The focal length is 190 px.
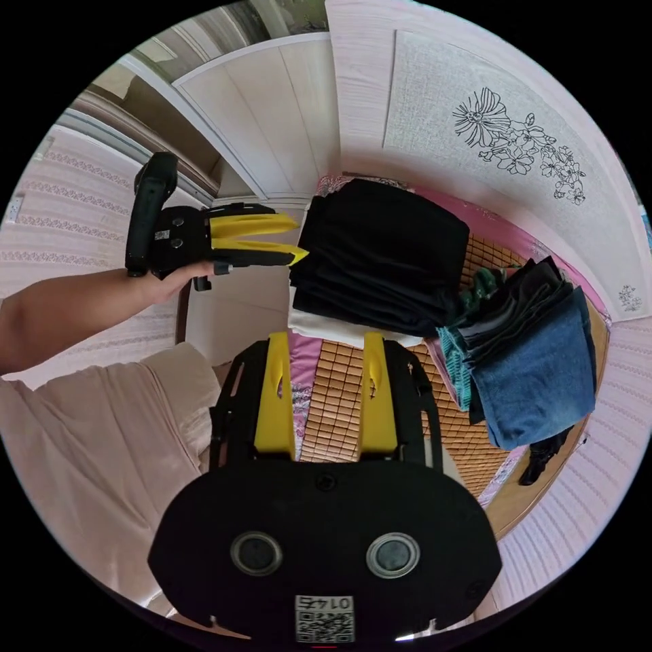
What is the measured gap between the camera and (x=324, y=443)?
49.0 centimetres

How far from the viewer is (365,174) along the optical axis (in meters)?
0.464

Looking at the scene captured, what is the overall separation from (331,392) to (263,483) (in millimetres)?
446

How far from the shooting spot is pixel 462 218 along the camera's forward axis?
403 mm

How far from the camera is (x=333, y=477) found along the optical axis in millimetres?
45

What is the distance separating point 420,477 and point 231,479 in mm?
56

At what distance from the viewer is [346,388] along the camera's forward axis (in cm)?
46.8

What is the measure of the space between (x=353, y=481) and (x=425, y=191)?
0.650 metres

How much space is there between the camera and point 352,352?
46.1 centimetres

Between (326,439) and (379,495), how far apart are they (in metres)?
0.514

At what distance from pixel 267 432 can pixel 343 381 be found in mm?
418

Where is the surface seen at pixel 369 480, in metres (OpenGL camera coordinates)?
(0.011, -0.041, -0.044)

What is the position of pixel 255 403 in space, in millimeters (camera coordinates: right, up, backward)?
(-30, -29, -72)

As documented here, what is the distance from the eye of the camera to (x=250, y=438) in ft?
0.197

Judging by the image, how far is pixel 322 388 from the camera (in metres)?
0.477

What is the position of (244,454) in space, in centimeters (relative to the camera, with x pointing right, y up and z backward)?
(-2.9, -4.2, -5.5)

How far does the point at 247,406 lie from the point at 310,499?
0.045 meters

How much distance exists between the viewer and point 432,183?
39.7 centimetres
